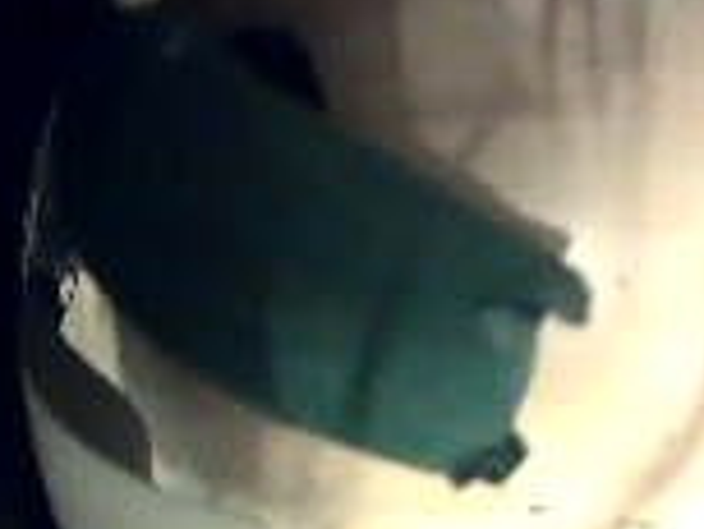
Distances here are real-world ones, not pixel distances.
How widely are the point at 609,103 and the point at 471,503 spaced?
0.080 m

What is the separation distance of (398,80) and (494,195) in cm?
2.1

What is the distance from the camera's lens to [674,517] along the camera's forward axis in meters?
0.045

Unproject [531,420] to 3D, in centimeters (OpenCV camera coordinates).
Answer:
(2.7, 2.8, 5.3)

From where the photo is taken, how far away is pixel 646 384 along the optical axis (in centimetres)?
4.1

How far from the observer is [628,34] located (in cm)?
3.3

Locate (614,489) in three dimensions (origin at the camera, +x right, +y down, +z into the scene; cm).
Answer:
(4.5, 4.9, 5.0)

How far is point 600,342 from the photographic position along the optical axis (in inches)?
1.71

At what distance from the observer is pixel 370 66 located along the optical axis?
50mm

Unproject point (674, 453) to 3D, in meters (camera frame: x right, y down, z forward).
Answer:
(0.056, 0.040, 0.042)

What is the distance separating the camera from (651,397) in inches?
1.63

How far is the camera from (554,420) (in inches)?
2.00

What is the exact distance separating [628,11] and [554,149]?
0.023 meters

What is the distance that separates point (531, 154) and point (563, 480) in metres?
0.062

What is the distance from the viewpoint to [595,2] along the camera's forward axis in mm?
34

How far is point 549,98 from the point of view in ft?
0.129

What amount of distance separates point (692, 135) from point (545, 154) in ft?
0.071
